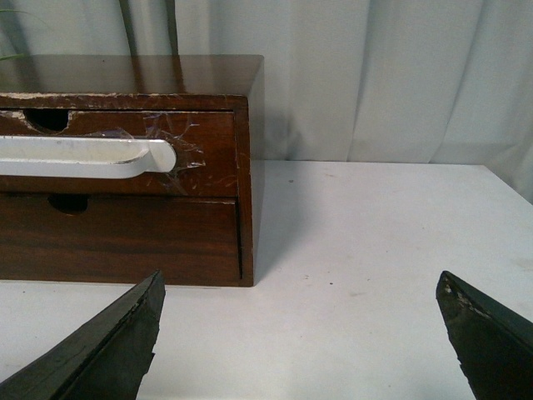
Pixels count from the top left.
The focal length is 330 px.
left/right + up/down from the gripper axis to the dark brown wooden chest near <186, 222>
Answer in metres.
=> left by 0.09 m, then down by 0.11 m
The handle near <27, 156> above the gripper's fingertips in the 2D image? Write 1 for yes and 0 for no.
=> 1
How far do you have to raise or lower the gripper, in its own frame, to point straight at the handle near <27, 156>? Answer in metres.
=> down by 0.04 m
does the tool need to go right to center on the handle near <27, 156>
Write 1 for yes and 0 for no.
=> 0
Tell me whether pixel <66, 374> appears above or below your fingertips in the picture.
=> below
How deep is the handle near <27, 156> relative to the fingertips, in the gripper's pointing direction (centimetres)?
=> 19 cm
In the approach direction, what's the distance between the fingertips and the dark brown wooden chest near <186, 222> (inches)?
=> 8 in
